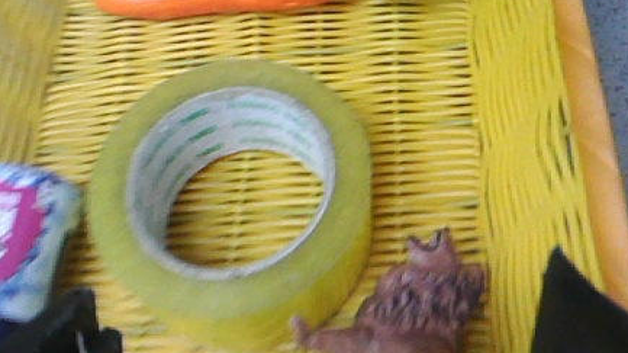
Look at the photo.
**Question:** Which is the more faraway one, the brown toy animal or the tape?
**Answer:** the tape

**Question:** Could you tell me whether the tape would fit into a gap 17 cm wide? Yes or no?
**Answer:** yes

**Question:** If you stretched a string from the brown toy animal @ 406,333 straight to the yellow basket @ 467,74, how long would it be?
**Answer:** 14.0 cm

